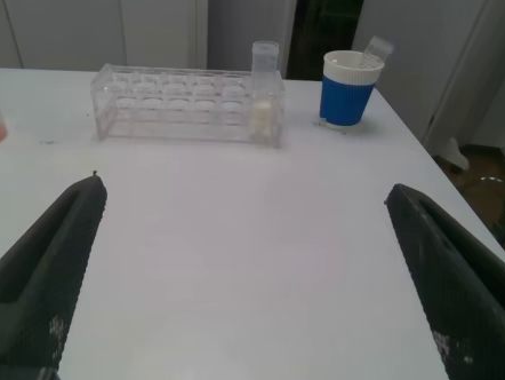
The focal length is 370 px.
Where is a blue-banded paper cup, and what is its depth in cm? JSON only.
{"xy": [349, 74], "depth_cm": 47.0}
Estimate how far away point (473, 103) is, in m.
1.628
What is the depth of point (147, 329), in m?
0.279
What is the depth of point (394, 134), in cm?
52.2
